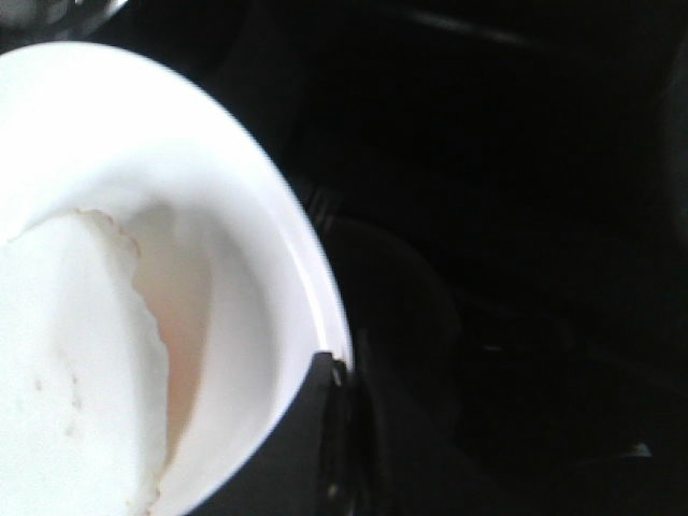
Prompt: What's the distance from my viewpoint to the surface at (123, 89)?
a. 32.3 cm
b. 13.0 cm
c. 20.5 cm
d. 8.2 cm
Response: b

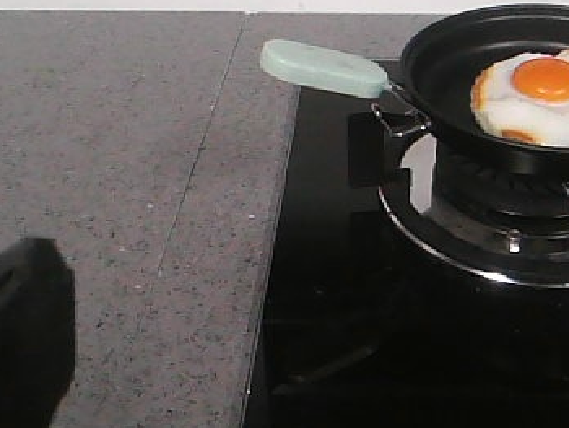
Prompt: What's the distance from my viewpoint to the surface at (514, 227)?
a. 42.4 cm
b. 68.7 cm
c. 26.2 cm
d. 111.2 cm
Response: a

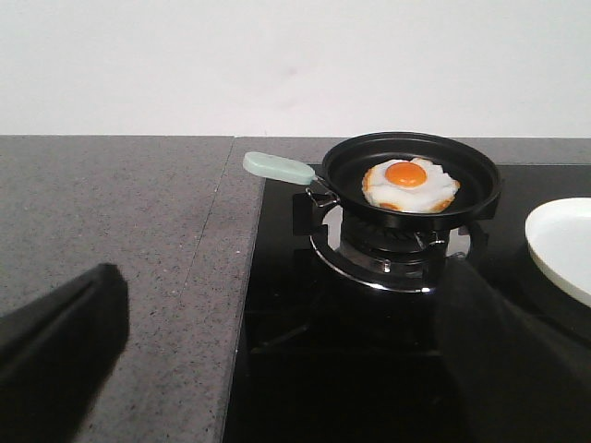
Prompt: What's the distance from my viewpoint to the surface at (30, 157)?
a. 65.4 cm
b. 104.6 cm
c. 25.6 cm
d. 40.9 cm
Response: a

